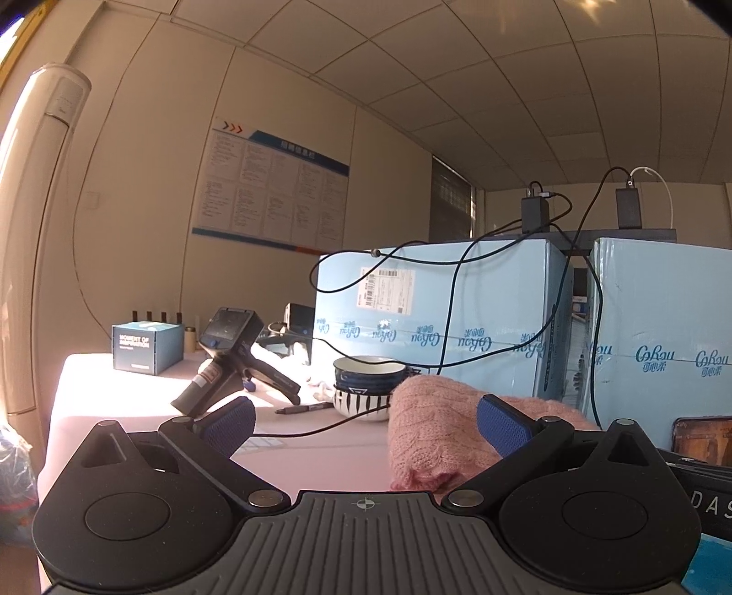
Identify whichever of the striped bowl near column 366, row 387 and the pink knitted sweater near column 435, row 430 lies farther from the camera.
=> the striped bowl
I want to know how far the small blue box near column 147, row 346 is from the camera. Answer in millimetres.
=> around 589 mm
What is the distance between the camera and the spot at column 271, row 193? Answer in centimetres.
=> around 212.0 cm
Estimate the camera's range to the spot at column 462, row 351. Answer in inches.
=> around 18.8 in
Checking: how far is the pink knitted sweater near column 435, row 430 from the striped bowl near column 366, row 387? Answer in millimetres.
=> around 231 mm
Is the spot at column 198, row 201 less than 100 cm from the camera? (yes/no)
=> no
